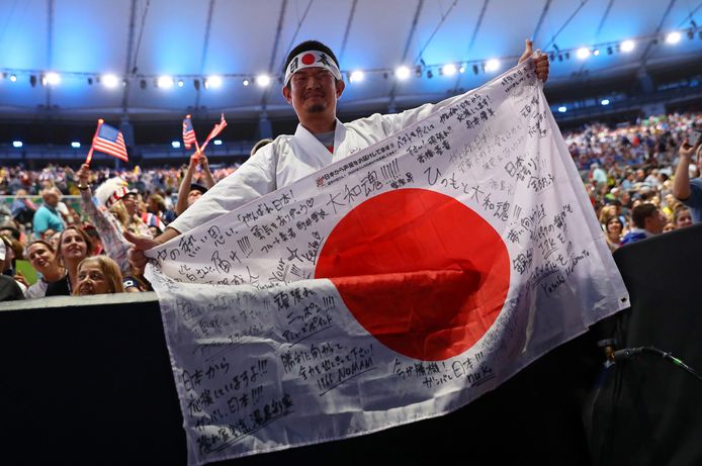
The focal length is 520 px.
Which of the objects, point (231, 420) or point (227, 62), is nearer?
point (231, 420)

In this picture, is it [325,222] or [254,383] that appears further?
[325,222]

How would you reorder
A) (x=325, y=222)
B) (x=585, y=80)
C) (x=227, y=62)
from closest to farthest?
1. (x=325, y=222)
2. (x=227, y=62)
3. (x=585, y=80)

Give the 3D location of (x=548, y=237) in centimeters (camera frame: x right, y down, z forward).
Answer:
(68, 1, 182)

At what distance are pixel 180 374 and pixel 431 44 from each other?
21.9 meters

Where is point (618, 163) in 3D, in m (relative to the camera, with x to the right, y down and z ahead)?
(8.61, -2.25, 16.89)

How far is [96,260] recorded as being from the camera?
2709mm

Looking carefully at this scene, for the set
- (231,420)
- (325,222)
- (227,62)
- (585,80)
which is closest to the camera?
(231,420)

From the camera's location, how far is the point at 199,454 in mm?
1375

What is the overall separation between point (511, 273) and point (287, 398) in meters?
0.82

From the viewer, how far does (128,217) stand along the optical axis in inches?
181

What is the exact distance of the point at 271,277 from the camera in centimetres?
170

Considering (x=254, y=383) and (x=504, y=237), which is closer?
(x=254, y=383)

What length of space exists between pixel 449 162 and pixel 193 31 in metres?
19.2

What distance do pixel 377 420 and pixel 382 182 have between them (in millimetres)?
802

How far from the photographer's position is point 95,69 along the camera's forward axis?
19.5 meters

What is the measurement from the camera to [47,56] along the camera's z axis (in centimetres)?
1850

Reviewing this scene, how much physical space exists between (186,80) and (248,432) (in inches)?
861

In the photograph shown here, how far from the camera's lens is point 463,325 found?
66.2 inches

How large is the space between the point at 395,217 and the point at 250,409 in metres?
0.79

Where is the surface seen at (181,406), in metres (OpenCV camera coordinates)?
(-0.45, 0.46, 1.39)

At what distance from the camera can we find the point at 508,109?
206 cm

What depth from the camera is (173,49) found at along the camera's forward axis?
63.6ft
